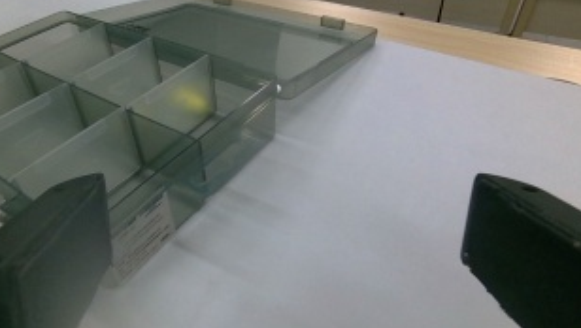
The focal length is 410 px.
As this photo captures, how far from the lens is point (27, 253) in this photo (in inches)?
2.28

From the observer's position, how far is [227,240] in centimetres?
18.6

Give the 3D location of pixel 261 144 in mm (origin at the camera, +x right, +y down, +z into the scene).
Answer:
(-17, -11, 229)

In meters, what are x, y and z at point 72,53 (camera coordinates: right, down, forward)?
(-0.144, -0.073, 0.257)

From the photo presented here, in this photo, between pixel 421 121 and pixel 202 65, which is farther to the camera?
pixel 421 121

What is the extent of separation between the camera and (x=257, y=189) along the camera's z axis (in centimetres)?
21.1

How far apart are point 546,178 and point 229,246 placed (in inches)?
6.37

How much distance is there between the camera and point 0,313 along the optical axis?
0.054 m

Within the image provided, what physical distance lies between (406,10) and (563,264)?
1.446 metres

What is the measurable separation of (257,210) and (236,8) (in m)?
0.245

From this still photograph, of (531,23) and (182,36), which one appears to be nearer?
(182,36)

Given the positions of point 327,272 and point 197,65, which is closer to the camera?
point 327,272

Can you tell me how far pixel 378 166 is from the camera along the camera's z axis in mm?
224

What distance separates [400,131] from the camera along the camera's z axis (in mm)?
247

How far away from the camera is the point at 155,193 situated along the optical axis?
161 millimetres

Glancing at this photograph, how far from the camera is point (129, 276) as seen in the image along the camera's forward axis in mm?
167

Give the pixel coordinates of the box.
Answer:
[85,119]

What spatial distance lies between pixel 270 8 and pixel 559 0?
118.3cm
